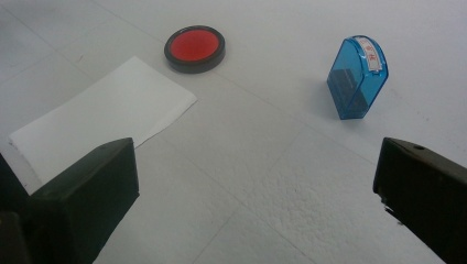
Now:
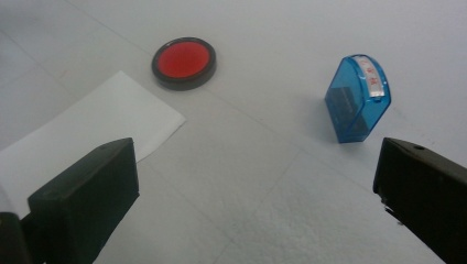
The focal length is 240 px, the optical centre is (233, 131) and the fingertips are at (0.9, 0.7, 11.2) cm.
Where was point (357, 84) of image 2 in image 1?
[357, 62]
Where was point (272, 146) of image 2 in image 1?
[278, 122]
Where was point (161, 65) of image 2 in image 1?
[173, 50]
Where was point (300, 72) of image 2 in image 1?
[303, 57]
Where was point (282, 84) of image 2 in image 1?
[287, 68]
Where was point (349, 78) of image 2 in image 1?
[350, 58]
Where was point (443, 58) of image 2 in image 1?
[437, 46]
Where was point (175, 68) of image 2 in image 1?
[187, 53]
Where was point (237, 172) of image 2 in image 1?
[246, 144]
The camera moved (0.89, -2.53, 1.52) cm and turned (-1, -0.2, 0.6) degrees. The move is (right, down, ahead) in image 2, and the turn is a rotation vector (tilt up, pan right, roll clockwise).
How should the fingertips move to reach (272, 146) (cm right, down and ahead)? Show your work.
Same point in image 1: (278, 122)
Lens distortion: small
With the camera's turn undone = (278, 122) rotated by (1, 0.2, -0.6) degrees = (279, 117)
Disparity in y = 117 - 146 = -29 px
Pixels from centre = 117 - 131 = -14 px
Depth = (focal length * move down - pixels from centre * move ahead) / disparity = (240 * (-2.53) - (-14) * 1.52) / (-29) = (-607.2 - (-21.28)) / (-29) = -585.92 / (-29) = 20.2 cm
Right of the camera = (x - centre x) * depth / focal length = (272 - 233) * 20.2 / 240 = 3.3 cm
Down from the camera = (y - centre y) * depth / focal length = (146 - 131) * 20.2 / 240 = 1.3 cm
From the fingertips = (right, down, depth) - fingertips = (3.3, 1.3, 20.2) - (0.9, 0.7, 11.2) = (2.4, 0.6, 9.0) cm
Would closing now pinch that exact spot? no
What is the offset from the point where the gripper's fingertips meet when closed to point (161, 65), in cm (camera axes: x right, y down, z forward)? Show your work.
Same point in image 1: (173, 50)
Lens distortion: small
With the camera's turn undone = (173, 50) rotated by (1, 0.2, -0.6) degrees = (173, 46)
Disparity in y = 46 - 65 = -19 px
Pixels from centre = 46 - 131 = -85 px
Depth = (focal length * move down - pixels from centre * move ahead) / disparity = (240 * (-2.53) - (-85) * 1.52) / (-19) = (-607.2 - (-129.2)) / (-19) = -478 / (-19) = 25.2 cm
Right of the camera = (x - centre x) * depth / focal length = (161 - 233) * 25.2 / 240 = -7.6 cm
Down from the camera = (y - centre y) * depth / focal length = (65 - 131) * 25.2 / 240 = -6.9 cm
From the fingertips = (right, down, depth) - fingertips = (-7.6, -6.9, 25.2) - (0.9, 0.7, 11.2) = (-8.5, -7.6, 14.0) cm
Would closing now pinch that exact spot? no
